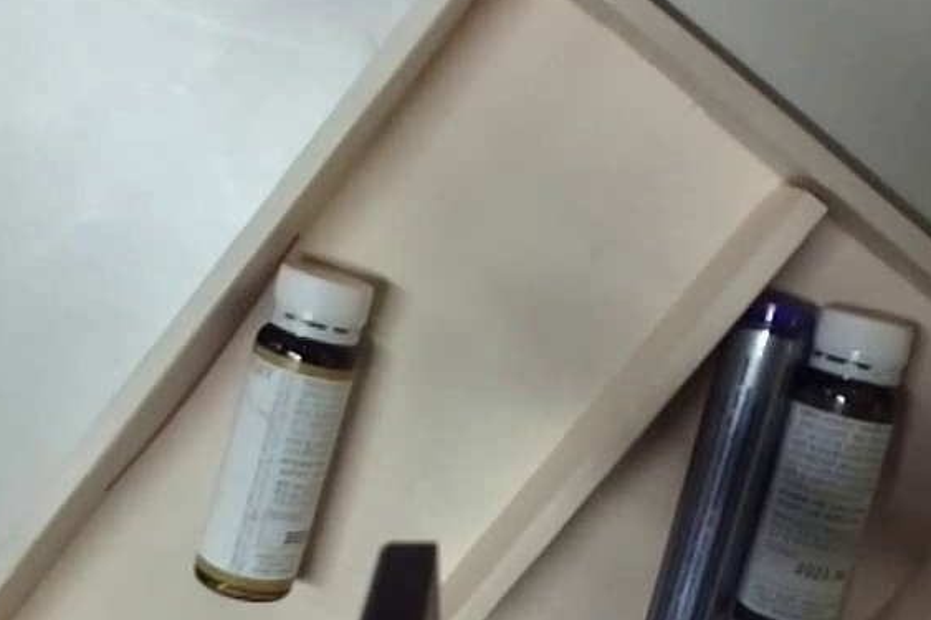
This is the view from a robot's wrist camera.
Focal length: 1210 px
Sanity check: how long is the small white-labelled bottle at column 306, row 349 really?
7.9 cm
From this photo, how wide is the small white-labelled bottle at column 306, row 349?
2.3 cm
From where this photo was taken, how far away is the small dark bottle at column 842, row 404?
27.1 cm
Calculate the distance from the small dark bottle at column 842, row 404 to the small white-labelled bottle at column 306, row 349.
12.0 cm
